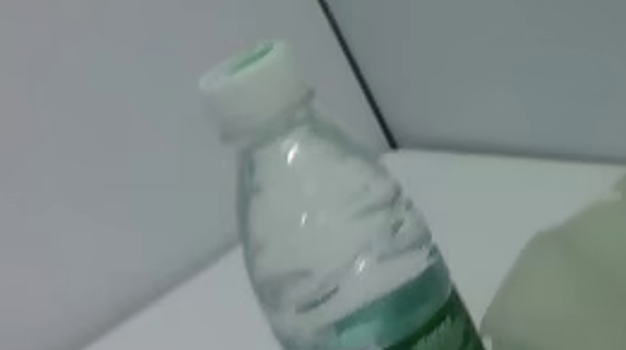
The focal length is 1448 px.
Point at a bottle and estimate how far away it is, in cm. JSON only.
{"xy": [368, 344], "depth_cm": 45.2}
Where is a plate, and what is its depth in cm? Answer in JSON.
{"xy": [583, 331], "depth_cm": 51.5}
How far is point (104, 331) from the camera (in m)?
0.852
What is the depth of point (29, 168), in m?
0.826
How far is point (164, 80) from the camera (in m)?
0.867
